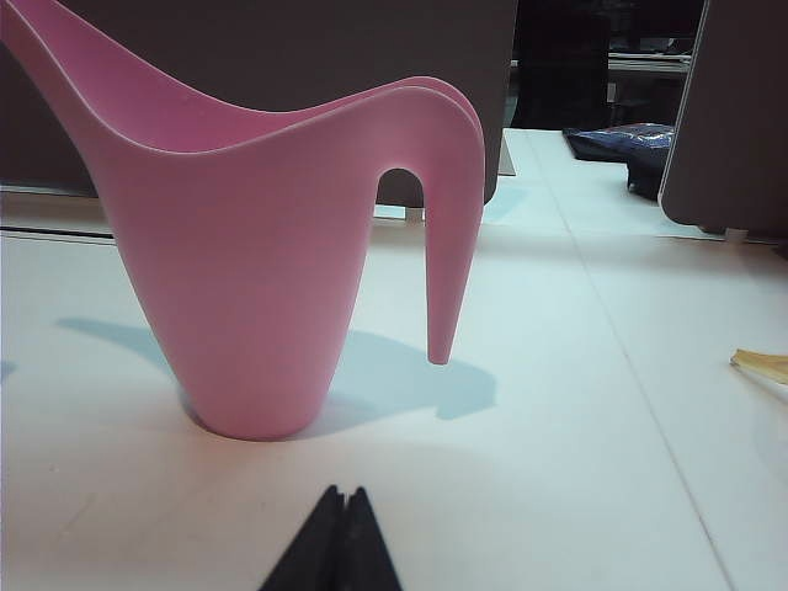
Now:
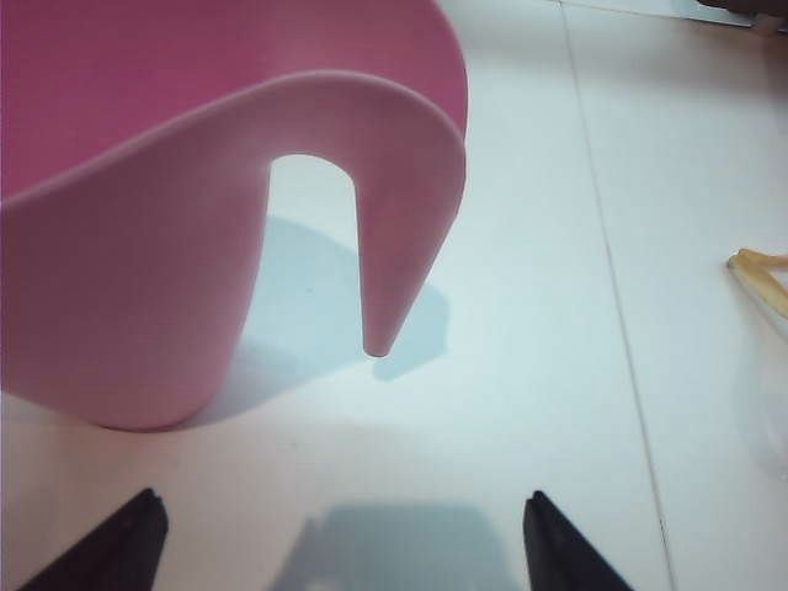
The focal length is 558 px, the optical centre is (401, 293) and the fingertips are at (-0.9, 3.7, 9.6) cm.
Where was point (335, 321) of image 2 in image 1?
[404, 385]
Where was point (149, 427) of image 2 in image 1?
[258, 436]
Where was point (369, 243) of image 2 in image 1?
[433, 226]
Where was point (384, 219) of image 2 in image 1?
[441, 202]
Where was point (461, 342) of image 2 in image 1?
[506, 401]
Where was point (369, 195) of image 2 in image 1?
[433, 185]
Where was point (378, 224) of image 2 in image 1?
[438, 206]
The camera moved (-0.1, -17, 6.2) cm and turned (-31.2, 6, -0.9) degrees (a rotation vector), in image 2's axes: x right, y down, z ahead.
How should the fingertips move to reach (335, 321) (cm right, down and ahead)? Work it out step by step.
Same point in image 1: (404, 385)
Lens distortion: small
Without the rotation = (404, 385) rotated by (31.2, -6, 0.9) degrees = (343, 68)
Parallax in y = 68 - 321 = -253 px
Pixels from centre = 68 - 293 = -225 px
Depth = (focal length * move down - pixels from centre * move ahead) / parallax = (558 * (-17) - (-225) * 6.2) / (-253) = (-9486 - (-1395)) / (-253) = -8091 / (-253) = 32.0 cm
Right of the camera = (x - centre x) * depth / focal length = (335 - 401) * 32.0 / 558 = -3.8 cm
Down from the camera = (y - centre y) * depth / focal length = (321 - 293) * 32.0 / 558 = 1.6 cm
From the fingertips = (right, down, depth) - fingertips = (-3.8, 1.6, 32.0) - (-0.9, 3.7, 9.6) = (-2.9, -2.1, 22.4) cm
Is that point where the fingertips would close? no
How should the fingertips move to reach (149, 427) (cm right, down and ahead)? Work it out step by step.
Same point in image 1: (258, 436)
Lens distortion: small
Without the rotation = (258, 436) rotated by (31.2, -6, 0.9) degrees = (190, 121)
Parallax in y = 121 - 427 = -306 px
Pixels from centre = 121 - 293 = -172 px
Depth = (focal length * move down - pixels from centre * move ahead) / parallax = (558 * (-17) - (-172) * 6.2) / (-306) = (-9486 - (-1066.4)) / (-306) = -8419.6 / (-306) = 27.5 cm
Right of the camera = (x - centre x) * depth / focal length = (149 - 401) * 27.5 / 558 = -12.4 cm
Down from the camera = (y - centre y) * depth / focal length = (427 - 293) * 27.5 / 558 = 6.6 cm
From the fingertips = (right, down, depth) - fingertips = (-12.4, 6.6, 27.5) - (-0.9, 3.7, 9.6) = (-11.5, 2.9, 17.9) cm
Is that point where the fingertips would close? no
